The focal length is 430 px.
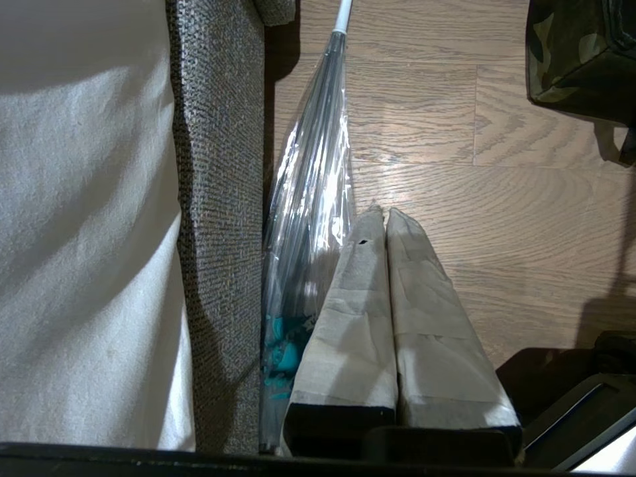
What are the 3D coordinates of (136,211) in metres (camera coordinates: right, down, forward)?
(-0.082, -0.012, 0.197)

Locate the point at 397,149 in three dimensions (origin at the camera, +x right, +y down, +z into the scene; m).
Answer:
(0.104, -0.117, 0.555)

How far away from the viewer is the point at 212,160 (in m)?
0.289

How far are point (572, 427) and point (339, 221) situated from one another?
312mm

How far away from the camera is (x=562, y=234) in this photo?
1.768 feet

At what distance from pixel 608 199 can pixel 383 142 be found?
0.995 ft

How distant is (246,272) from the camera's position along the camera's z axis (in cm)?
38.3

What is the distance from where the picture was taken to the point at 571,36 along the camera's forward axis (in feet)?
1.413

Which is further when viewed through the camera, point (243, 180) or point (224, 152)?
point (243, 180)

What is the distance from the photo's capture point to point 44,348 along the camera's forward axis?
0.146 m

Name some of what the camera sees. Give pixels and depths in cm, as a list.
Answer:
- sofa [216, 199]: 30.0 cm

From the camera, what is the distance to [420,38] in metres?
0.548

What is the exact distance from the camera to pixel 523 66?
537 mm

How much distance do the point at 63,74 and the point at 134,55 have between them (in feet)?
0.174

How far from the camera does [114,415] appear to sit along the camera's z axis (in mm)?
175

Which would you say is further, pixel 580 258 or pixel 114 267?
pixel 580 258

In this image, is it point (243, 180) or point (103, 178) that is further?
point (243, 180)

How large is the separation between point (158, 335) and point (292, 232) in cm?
30.7
